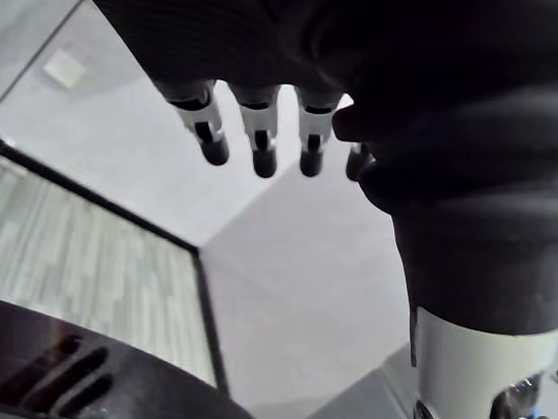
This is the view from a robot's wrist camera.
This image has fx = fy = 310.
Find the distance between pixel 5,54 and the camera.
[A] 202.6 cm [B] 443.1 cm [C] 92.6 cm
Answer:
C
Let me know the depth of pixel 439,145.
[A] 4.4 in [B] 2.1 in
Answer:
B
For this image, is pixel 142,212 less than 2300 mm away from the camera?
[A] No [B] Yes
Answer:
B
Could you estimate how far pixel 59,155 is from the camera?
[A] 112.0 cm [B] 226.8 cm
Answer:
A
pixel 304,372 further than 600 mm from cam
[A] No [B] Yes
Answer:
B
